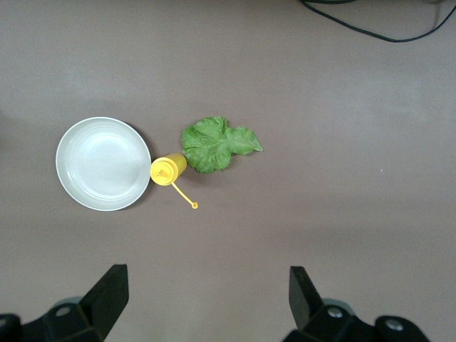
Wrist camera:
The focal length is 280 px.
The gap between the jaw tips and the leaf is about seventeen inches.
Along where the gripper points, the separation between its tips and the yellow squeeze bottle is twelve inches.
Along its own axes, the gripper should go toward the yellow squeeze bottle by four inches left and one inch up.
